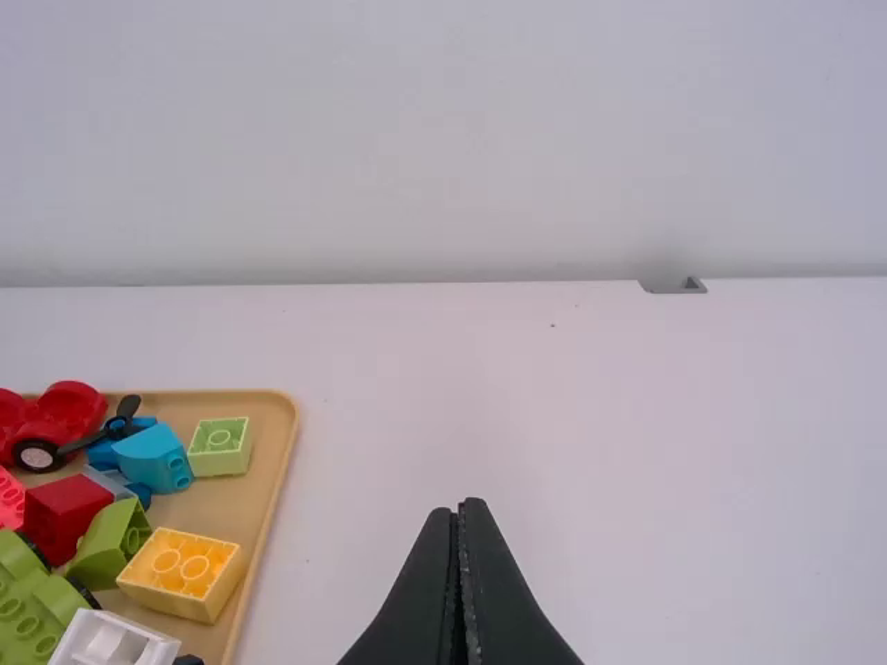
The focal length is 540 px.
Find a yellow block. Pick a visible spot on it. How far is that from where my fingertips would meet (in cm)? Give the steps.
Where the fingertips would meet: pixel (458, 533), depth: about 9.5 cm
Yellow block: pixel (183, 574), depth: about 25.9 cm
Ahead = object depth - fingertip depth = 25.9 - 9.5 = 16.4 cm
Right of the fingertips: about -13.2 cm
Down from the fingertips: about 8.0 cm
Distance = sqrt(ahead^2 + right^2 + down^2) = sqrt(16.4^2 + (-13.2)^2 + 8.0^2) = 22.5 cm
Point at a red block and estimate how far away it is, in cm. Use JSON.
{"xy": [63, 506], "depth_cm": 28.7}
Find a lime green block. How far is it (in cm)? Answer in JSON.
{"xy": [219, 449], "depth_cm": 33.1}
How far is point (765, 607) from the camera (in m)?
0.27
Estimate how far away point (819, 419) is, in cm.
39.1
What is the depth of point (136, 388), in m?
0.41
